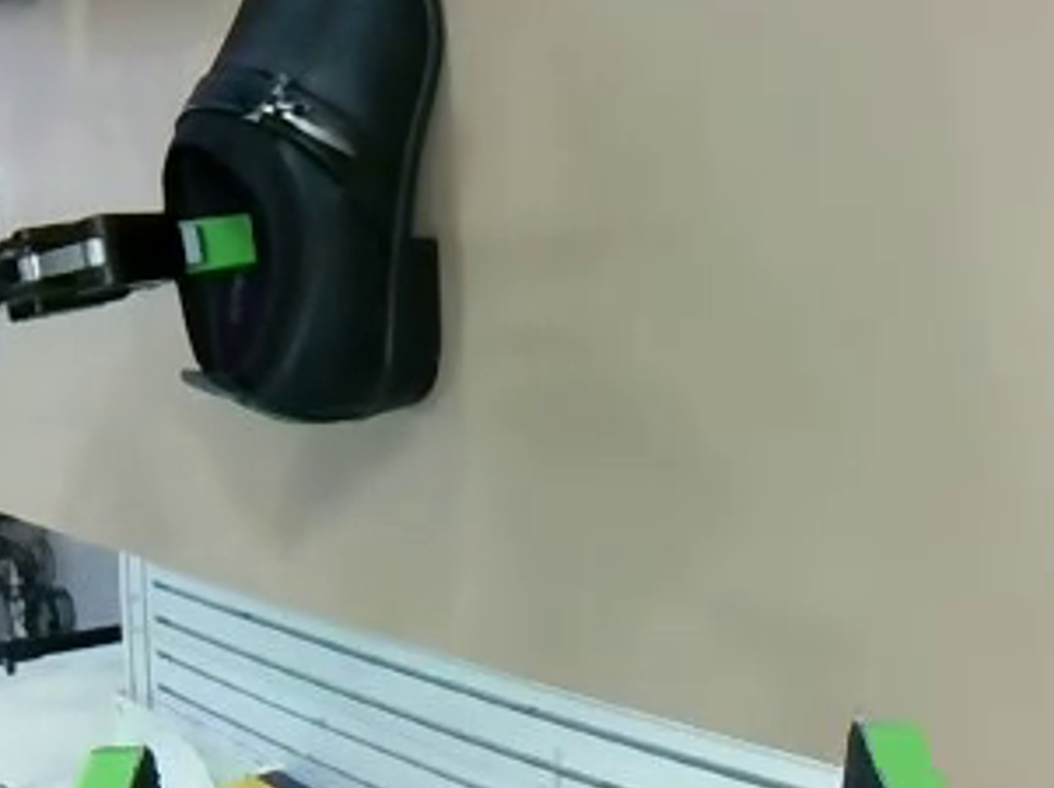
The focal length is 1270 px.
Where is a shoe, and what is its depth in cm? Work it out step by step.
Location: (299, 131)
Edge pixels: (180, 117), (428, 117)
Span in pixels = 428 − 180 = 248 px
True span ≈ 10.3 cm
Distance = focal length × true span ÷ span in pixels = 1270 × 10.3 ÷ 248 = 52.7 cm
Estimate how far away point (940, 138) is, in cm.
36.7
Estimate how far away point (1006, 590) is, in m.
0.361
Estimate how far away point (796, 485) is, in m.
0.415
